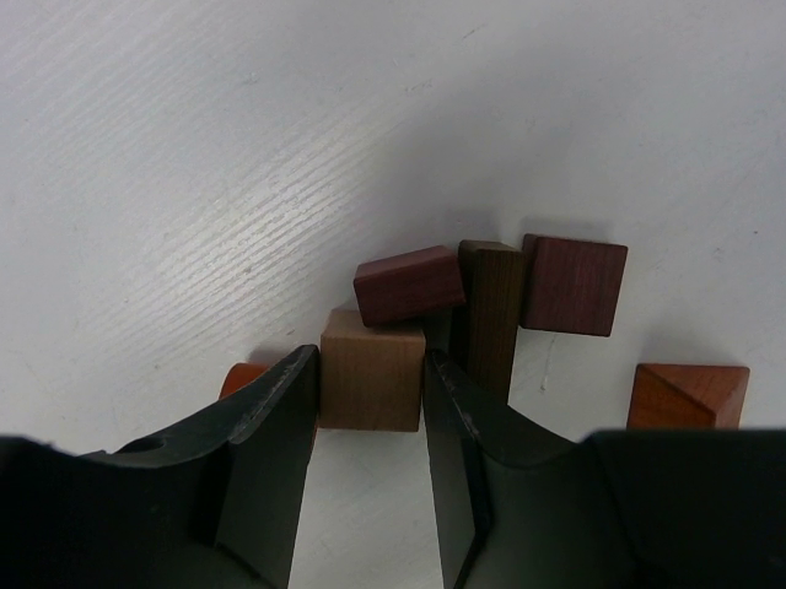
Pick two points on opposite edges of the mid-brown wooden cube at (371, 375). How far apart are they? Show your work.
True size ≈ 3.0 cm
Endpoints: (369, 428), (374, 329)
Size in the image = √((374 - 369)² + (428 - 329)²) = 99 px
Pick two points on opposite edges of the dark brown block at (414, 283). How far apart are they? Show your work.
True size ≈ 2.9 cm
Endpoints: (356, 297), (459, 273)
Size in the image = √((459 - 356)² + (297 - 273)²) = 106 px
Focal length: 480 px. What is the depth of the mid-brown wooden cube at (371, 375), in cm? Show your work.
Distance from the camera = focal length · true size / size in the image = 480 · 3.0 / 99 = 14.5 cm
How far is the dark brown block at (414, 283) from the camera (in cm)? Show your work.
Distance from the camera = focal length · true size / size in the image = 480 · 2.9 / 106 = 13.1 cm
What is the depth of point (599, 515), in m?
0.034
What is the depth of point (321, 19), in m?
0.144
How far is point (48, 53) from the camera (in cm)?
14.4
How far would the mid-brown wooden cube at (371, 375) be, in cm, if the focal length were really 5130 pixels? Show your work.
Distance from the camera = focal length · true size / size in the image = 5130 · 3.0 / 99 = 155.5 cm
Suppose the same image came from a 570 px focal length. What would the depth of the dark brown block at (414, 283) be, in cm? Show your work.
Distance from the camera = focal length · true size / size in the image = 570 · 2.9 / 106 = 15.6 cm
